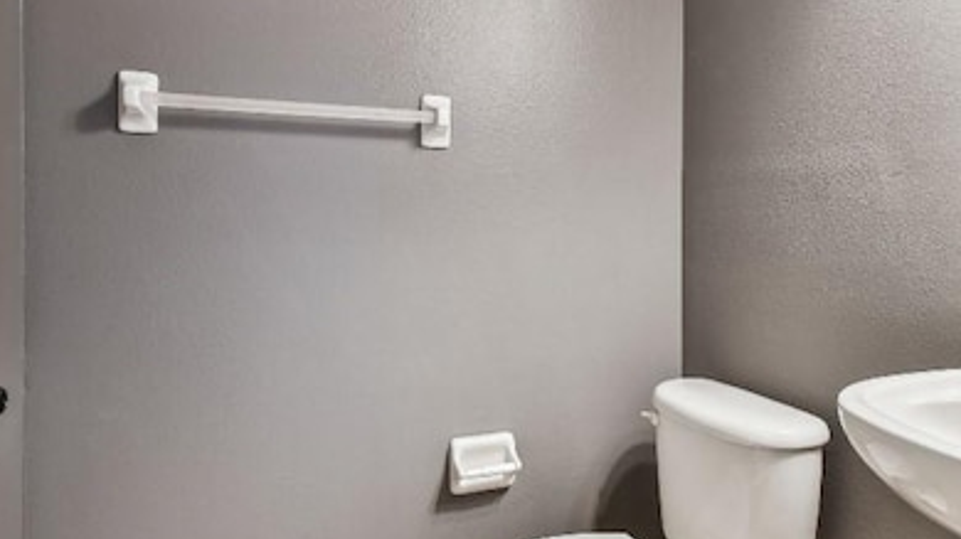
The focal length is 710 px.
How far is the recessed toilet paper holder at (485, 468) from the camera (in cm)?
159.8
